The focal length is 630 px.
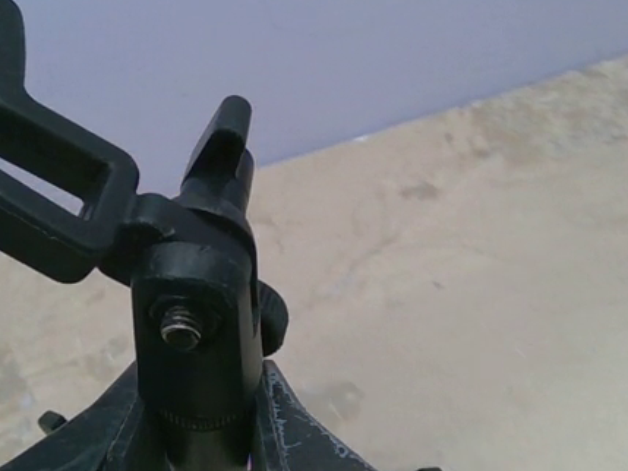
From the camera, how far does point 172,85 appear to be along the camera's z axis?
1.229ft

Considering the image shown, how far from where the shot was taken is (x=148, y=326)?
0.091 m

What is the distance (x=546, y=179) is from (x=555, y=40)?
0.129 metres

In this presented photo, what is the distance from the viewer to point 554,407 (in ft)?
0.969

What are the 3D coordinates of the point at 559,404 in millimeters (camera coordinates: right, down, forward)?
(110, 77, 296)

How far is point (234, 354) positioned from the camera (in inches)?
3.76

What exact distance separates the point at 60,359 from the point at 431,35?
0.308 meters

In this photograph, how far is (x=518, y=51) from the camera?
471 mm

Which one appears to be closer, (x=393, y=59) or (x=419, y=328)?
(x=419, y=328)

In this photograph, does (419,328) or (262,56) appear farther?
(262,56)

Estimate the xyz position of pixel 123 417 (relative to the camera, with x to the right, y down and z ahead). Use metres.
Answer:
(-0.031, 0.030, 0.098)

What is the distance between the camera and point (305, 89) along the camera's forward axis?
414mm

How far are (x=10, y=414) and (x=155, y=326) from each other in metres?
0.255

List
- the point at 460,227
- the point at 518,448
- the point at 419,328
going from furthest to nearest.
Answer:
the point at 460,227 > the point at 419,328 > the point at 518,448

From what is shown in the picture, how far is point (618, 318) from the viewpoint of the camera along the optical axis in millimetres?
331

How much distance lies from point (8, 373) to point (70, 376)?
0.036m

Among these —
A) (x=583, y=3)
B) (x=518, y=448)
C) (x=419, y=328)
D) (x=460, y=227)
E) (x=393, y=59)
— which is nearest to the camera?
(x=518, y=448)

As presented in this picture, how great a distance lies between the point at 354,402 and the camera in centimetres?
29.9

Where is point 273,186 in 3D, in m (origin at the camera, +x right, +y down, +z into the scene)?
(-0.028, -0.032, 0.418)

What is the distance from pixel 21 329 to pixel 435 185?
10.43 inches

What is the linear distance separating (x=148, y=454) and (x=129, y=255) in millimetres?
28

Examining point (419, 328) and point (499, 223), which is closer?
point (419, 328)

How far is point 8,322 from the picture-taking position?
0.341 meters
